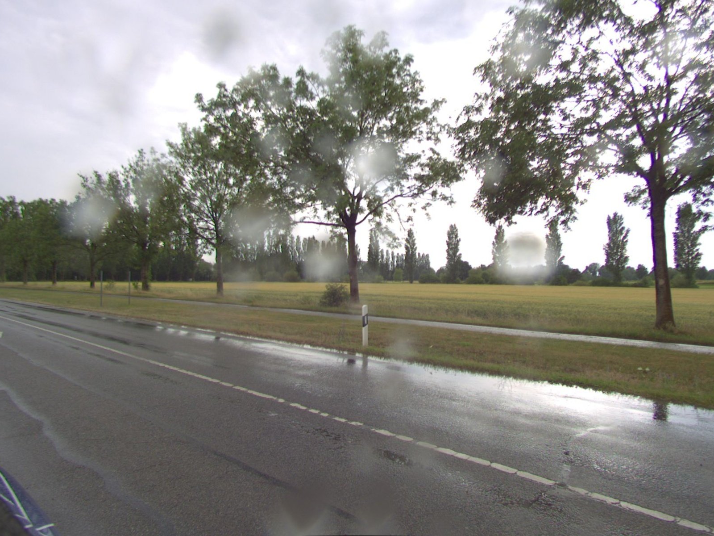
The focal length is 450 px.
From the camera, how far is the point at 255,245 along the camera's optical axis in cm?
3258

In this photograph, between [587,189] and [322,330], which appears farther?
[587,189]

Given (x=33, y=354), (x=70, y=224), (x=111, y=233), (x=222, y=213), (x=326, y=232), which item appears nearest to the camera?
(x=33, y=354)

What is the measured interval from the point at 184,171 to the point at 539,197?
30.0 metres

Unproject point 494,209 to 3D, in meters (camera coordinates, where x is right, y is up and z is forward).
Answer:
(4.04, 1.67, 13.04)

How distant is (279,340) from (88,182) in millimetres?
36287

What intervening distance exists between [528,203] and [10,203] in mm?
79788

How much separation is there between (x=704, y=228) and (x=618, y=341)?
533cm

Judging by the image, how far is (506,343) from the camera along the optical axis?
36.0 ft

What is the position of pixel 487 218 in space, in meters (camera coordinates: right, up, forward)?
(4.63, 1.69, 15.66)

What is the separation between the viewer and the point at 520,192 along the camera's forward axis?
1266cm

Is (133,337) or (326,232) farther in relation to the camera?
(326,232)

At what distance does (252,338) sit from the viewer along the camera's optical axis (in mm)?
11984

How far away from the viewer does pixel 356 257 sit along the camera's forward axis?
75.4 feet

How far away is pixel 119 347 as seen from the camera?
368 inches

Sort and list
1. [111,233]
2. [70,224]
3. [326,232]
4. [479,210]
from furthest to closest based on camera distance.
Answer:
[70,224]
[111,233]
[326,232]
[479,210]

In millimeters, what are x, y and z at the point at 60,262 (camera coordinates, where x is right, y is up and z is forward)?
(-40618, 721, 61623)

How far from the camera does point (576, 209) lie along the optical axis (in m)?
17.2

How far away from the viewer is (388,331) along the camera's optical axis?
44.2 ft

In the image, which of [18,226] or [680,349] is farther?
[18,226]

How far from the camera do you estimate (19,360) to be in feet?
25.5

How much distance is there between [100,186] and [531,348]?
3927 cm

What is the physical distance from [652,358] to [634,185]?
35.6 feet
